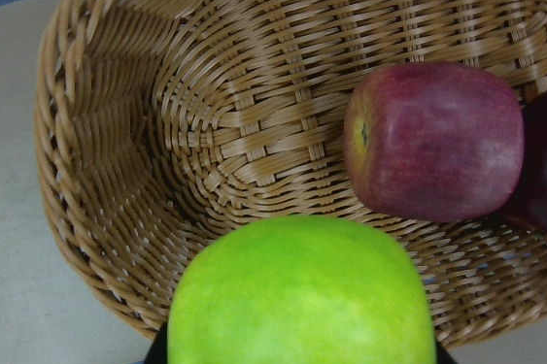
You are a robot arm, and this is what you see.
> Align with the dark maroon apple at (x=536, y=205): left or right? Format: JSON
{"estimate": "right"}
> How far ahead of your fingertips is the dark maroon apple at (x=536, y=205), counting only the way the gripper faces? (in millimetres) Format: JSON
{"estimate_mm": 59}
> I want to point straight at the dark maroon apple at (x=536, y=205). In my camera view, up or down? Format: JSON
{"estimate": "up"}
